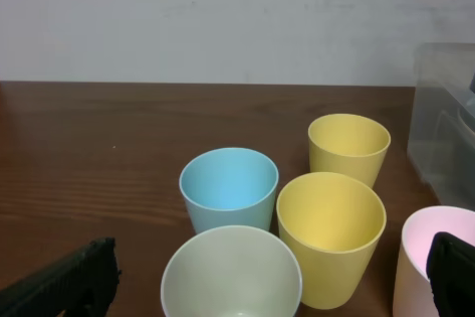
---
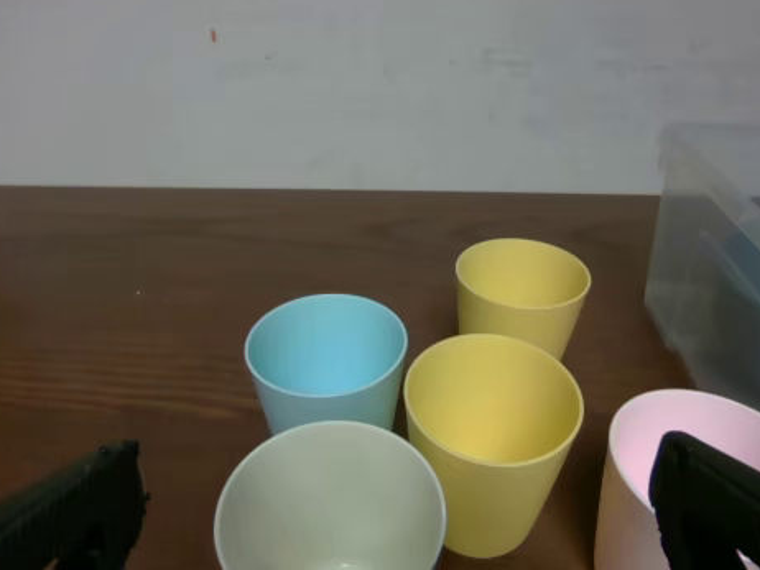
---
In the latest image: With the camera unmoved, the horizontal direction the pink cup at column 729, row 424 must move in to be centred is left.
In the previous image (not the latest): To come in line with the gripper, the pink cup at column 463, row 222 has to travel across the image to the left.
